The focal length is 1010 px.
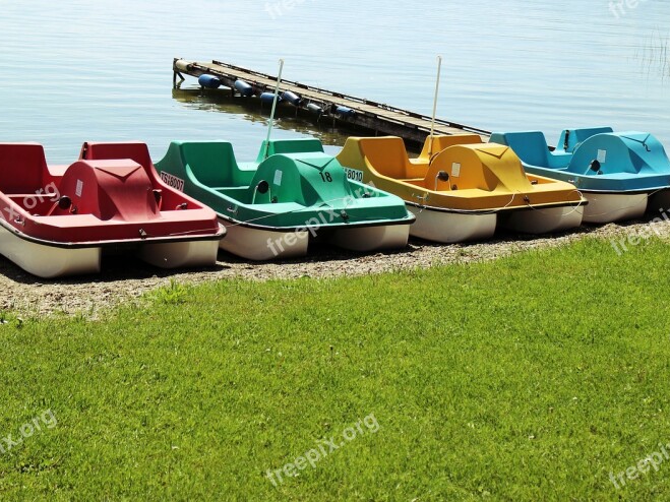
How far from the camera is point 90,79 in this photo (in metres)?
35.3

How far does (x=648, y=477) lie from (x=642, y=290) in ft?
12.4

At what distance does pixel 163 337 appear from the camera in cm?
780

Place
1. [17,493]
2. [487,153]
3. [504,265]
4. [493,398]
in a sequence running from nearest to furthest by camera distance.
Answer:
[17,493]
[493,398]
[504,265]
[487,153]

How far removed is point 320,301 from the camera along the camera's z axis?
8987mm

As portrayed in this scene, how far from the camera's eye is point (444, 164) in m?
14.3

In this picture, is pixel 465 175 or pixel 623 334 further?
pixel 465 175

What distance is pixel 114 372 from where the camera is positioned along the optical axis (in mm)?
7039

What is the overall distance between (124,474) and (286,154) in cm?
754

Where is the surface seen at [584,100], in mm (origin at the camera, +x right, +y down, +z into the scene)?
(8743, -5300, 35219)

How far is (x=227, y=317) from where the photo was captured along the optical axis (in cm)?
841

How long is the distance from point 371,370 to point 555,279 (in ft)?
10.5

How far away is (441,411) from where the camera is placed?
662cm

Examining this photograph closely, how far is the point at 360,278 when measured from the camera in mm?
10146

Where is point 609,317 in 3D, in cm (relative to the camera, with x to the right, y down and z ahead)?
(233, 57, 851)

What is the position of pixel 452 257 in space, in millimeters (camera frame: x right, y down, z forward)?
(1400, 78, 11934)

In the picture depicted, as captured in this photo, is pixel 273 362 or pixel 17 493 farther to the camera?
pixel 273 362

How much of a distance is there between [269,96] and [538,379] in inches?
931

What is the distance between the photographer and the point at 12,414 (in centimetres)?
630

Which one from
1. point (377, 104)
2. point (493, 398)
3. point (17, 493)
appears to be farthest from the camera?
point (377, 104)

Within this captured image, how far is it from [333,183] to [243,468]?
23.5ft

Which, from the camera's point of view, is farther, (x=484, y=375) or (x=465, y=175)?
(x=465, y=175)

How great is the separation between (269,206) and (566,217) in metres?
4.32
